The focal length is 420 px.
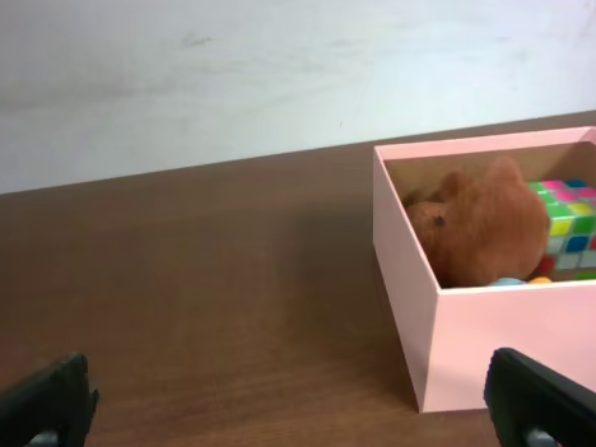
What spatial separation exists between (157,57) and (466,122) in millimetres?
455

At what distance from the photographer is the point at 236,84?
0.56 meters

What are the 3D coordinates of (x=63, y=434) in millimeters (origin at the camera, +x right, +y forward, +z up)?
(-48, 83, -43)

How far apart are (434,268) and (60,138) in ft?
1.69

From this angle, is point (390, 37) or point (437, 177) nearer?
point (437, 177)

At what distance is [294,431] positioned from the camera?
25.3 centimetres

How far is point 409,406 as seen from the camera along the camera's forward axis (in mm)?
260

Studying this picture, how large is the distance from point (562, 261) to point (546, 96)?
15.53 inches

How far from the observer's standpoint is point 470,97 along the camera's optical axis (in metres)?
0.61

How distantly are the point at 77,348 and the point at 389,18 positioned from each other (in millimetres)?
519

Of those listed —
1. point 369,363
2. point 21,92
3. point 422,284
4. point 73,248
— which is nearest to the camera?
point 422,284

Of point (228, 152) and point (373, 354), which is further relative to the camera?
point (228, 152)

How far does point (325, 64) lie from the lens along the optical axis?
1.834 feet

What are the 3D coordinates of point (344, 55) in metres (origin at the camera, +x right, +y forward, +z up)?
(0.062, 0.557, 0.226)

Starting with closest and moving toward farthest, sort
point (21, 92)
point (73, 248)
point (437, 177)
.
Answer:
point (437, 177), point (73, 248), point (21, 92)

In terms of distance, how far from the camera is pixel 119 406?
0.28 meters

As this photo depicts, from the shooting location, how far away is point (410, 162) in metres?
0.36

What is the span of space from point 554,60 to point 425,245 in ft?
1.54

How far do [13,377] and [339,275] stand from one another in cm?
27.0

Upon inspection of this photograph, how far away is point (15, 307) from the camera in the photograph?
1.231 feet

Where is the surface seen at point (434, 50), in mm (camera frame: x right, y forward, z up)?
(188, 570, 238)

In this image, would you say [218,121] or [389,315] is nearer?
[389,315]

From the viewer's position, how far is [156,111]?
55.8 cm
